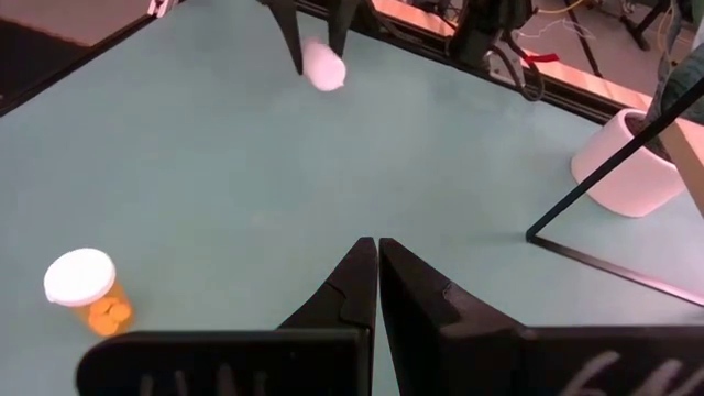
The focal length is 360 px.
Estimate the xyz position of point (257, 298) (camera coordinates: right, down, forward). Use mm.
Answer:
(-61, 68, 236)

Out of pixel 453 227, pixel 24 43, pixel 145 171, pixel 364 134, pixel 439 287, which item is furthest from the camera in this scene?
pixel 24 43

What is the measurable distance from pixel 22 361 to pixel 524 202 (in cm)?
39.5

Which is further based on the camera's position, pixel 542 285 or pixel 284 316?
pixel 542 285

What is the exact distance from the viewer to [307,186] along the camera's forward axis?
1.002 feet

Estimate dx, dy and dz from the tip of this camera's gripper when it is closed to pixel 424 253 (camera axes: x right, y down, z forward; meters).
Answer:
(0.049, 0.029, 0.182)

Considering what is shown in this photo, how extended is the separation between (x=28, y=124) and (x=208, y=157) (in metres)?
0.14

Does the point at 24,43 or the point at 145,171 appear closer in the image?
the point at 145,171

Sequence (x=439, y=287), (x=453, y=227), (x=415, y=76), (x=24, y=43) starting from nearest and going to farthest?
(x=439, y=287) → (x=453, y=227) → (x=415, y=76) → (x=24, y=43)

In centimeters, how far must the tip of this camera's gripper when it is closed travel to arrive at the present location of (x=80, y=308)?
17.5

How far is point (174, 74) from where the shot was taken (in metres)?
0.35

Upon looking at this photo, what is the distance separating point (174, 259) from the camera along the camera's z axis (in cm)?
23.8

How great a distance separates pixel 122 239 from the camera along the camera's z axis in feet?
0.78

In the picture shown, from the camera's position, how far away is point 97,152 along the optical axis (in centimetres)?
27.6

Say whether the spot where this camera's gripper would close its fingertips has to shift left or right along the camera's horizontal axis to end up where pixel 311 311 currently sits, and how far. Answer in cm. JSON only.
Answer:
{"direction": "left", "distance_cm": 1.7}

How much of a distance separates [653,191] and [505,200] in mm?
150

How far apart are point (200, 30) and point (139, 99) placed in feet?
0.46

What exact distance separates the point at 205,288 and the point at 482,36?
1.421 feet

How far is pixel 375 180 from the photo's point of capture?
1.076 ft

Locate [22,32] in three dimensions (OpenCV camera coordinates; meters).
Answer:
(-1.420, -0.706, 1.536)

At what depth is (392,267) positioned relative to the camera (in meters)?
0.09

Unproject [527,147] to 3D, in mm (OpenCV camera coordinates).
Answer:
(207, -56, 417)

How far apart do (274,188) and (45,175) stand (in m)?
0.16

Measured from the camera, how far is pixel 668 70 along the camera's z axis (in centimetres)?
32.5

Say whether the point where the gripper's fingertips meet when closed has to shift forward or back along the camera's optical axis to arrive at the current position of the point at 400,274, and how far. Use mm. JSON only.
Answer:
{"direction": "back", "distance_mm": 29}

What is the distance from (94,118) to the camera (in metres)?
0.29

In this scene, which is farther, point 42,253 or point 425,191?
point 425,191
